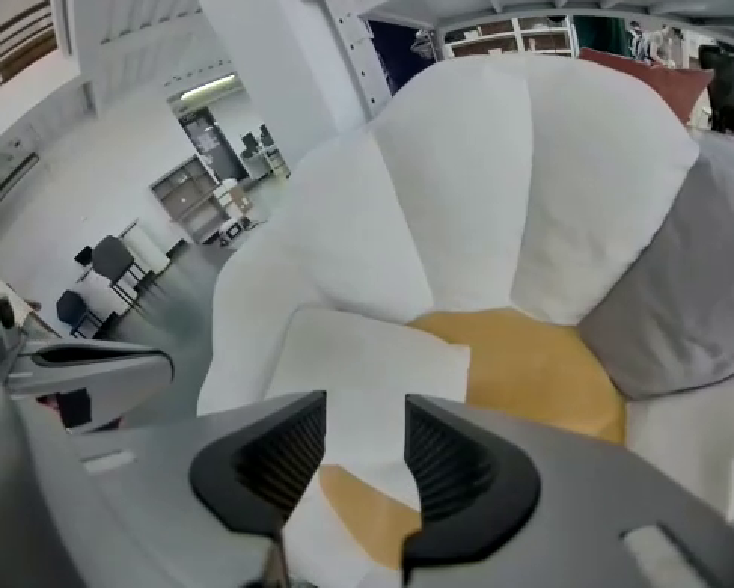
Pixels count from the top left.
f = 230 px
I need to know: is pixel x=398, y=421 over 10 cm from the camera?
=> yes
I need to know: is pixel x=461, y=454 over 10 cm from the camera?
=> no
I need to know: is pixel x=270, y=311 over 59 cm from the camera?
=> no
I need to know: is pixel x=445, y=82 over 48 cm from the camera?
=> no
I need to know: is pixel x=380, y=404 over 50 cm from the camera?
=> no
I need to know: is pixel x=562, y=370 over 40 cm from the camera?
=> no
